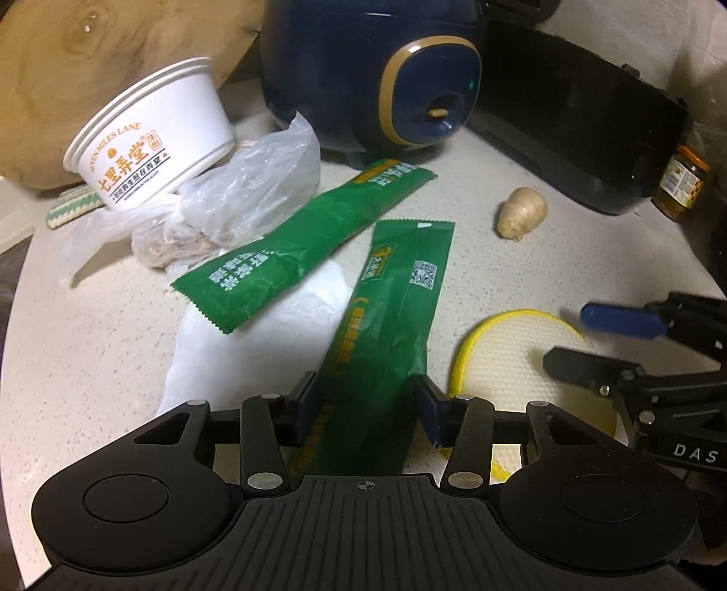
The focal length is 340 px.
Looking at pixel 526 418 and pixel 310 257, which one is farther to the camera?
pixel 310 257

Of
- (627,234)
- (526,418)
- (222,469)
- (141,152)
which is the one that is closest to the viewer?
(526,418)

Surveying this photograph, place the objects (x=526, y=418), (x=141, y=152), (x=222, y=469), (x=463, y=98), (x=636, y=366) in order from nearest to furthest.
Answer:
(x=526, y=418) < (x=636, y=366) < (x=222, y=469) < (x=141, y=152) < (x=463, y=98)

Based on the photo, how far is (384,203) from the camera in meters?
0.244

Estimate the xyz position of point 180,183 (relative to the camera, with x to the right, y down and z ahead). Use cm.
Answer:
(-12.0, -7.6, 19.0)

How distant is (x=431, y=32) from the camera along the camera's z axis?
19.6 cm

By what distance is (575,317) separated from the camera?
0.712 ft

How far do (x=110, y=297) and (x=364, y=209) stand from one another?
195 mm

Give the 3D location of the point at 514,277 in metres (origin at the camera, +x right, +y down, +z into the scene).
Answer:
(0.112, -0.017, 0.237)

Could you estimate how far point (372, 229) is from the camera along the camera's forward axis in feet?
0.838

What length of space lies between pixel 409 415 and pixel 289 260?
0.335 ft

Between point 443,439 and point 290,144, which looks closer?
point 443,439

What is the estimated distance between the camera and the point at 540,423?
0.078 metres

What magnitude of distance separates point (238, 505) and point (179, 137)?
0.718ft

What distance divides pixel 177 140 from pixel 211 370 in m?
0.149

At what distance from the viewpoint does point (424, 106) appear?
241 mm

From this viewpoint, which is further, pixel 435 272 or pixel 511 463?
pixel 435 272

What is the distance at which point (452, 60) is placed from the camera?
0.217 meters

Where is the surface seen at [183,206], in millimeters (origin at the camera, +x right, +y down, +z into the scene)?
(-111, -58, 184)

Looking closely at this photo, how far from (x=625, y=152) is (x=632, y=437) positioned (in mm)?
296

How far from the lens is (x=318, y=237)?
0.199 metres

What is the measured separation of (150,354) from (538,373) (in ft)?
0.757

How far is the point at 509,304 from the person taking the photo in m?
0.220
